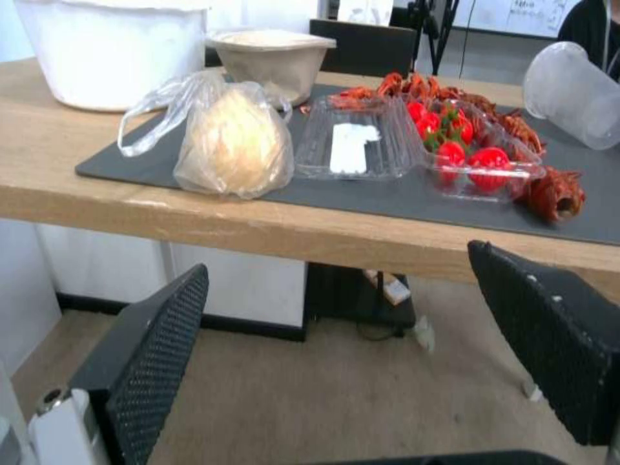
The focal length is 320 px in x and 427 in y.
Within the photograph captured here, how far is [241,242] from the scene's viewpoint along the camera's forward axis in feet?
0.765

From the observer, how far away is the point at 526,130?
30.9 cm

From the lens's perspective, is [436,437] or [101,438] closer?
[101,438]

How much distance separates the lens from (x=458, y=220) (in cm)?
24.0

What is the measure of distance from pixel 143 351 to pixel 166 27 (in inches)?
13.90

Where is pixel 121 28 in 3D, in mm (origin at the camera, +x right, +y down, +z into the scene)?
(-197, -165, 325)

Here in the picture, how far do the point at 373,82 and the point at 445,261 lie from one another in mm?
486

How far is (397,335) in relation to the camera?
1.210 m

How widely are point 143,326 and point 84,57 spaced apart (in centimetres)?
36.1

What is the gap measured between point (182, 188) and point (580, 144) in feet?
1.635

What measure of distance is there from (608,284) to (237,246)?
0.260m

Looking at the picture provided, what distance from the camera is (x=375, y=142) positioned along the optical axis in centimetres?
33.1

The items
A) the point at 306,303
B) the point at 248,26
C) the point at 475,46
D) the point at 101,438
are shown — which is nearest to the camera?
the point at 101,438

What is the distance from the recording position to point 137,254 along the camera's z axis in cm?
102.9

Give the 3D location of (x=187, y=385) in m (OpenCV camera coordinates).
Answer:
(-0.387, 0.354, 0.995)

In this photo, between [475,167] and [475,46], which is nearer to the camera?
[475,167]

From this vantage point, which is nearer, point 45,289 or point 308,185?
point 308,185

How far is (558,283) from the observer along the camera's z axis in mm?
84

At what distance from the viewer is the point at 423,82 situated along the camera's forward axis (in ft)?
1.452

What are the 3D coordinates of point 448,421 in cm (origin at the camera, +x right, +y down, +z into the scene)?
(43.4, 42.9, 97.1)

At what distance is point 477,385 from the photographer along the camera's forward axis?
1.071 metres

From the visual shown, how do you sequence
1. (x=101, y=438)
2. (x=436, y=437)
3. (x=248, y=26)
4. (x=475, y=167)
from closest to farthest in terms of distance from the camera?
(x=101, y=438), (x=475, y=167), (x=248, y=26), (x=436, y=437)

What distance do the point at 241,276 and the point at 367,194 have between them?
867 millimetres
